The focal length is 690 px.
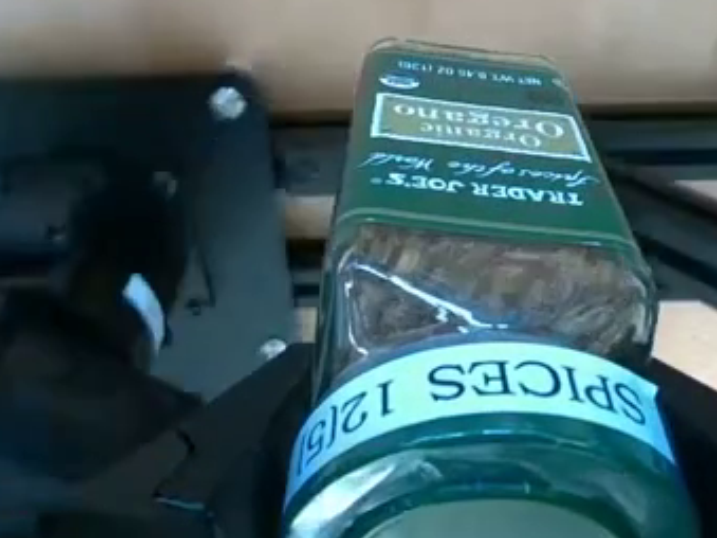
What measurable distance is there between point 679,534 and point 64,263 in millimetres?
163

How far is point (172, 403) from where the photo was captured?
185 millimetres

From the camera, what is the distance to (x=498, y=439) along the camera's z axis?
0.220ft

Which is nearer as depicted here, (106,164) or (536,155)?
(536,155)

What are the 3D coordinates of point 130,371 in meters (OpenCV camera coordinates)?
(-0.060, 0.027, 0.184)

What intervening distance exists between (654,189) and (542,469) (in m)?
0.141

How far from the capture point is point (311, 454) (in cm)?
7.4

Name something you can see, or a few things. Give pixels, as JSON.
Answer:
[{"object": "glass oregano jar", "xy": [483, 291]}]

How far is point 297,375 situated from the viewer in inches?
3.61

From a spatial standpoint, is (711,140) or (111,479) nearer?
(111,479)

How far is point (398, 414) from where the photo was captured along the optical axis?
7.0cm

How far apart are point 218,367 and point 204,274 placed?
0.163ft

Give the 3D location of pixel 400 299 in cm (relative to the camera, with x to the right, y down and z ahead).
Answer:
(0.5, 0.4, 8.6)

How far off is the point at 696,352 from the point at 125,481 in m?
0.295

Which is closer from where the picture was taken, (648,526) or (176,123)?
(648,526)

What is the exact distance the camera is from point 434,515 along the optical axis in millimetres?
71

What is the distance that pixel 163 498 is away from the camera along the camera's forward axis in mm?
61

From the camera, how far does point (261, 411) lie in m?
0.081
